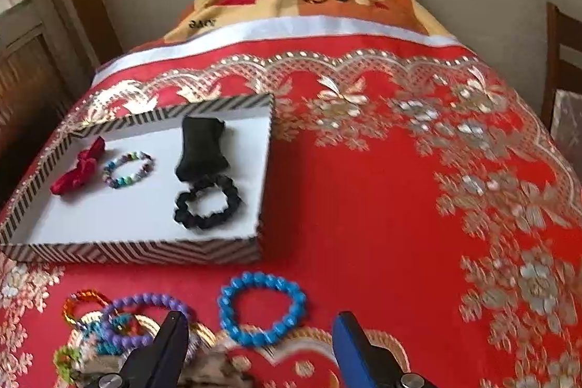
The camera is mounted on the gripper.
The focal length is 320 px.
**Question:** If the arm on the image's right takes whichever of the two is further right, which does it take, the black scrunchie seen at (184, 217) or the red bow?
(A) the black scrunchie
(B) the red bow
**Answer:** (A)

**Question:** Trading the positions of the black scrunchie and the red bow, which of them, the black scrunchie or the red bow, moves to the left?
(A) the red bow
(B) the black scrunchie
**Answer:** (B)

